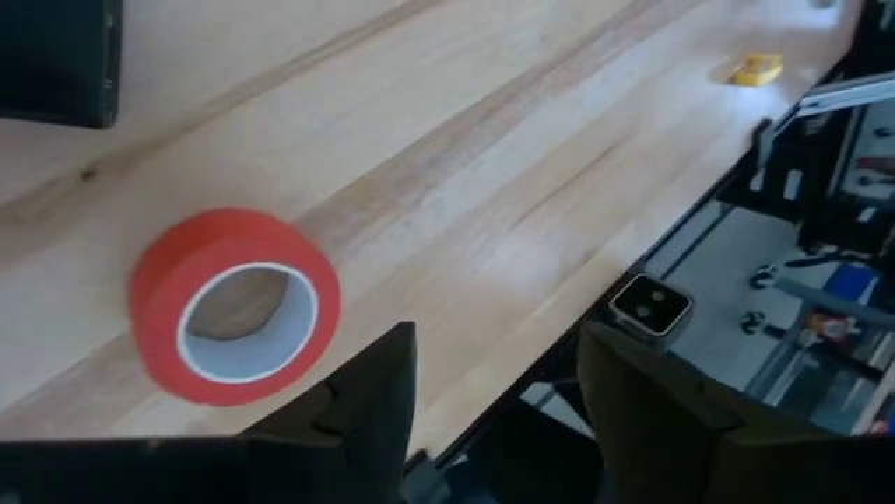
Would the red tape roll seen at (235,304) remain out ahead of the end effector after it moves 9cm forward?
No.
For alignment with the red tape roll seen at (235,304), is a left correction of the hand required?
Yes.
